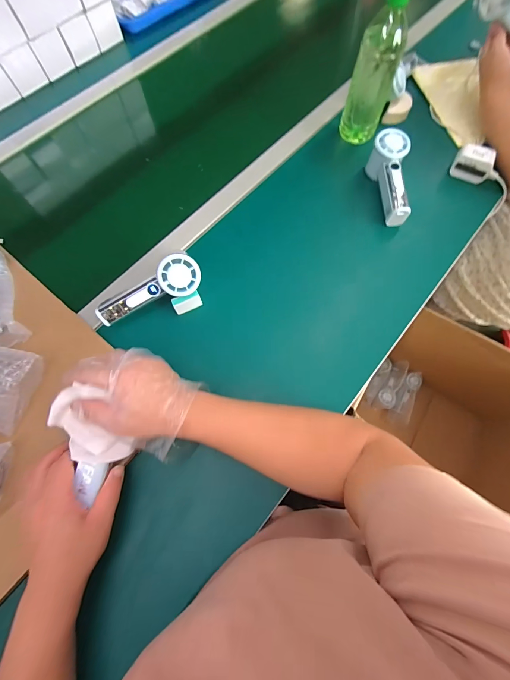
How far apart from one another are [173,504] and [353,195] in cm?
58.8

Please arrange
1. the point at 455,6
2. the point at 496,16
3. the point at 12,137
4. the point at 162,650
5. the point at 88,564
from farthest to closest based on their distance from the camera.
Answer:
the point at 455,6 > the point at 12,137 > the point at 496,16 > the point at 88,564 > the point at 162,650

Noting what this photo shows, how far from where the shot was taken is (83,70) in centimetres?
69.5

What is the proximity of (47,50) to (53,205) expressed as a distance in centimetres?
31.4

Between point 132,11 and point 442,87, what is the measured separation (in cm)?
74.1

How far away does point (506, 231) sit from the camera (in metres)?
0.628

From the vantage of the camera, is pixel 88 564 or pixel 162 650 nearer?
pixel 162 650

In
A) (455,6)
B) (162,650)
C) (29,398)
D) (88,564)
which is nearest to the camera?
(162,650)

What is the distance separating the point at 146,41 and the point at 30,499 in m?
1.004

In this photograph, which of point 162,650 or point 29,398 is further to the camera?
point 29,398

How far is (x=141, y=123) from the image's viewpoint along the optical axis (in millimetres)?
855

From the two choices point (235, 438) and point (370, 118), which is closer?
point (235, 438)

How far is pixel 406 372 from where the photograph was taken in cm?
100.9

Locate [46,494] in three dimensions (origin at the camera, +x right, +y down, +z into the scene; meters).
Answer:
(-0.212, 0.157, 0.299)

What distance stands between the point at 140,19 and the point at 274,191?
23.75 inches

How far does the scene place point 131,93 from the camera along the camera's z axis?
0.779 m

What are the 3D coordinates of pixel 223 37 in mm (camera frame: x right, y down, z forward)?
(-96, -922, 895)

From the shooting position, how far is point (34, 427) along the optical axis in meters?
0.385

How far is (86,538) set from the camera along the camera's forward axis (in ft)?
0.963

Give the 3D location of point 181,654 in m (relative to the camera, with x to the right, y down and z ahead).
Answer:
(-0.054, 0.232, 0.217)

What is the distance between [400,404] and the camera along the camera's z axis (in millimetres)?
1021

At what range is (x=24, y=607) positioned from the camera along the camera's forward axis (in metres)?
0.273

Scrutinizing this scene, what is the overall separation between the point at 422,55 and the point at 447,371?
2.911 ft
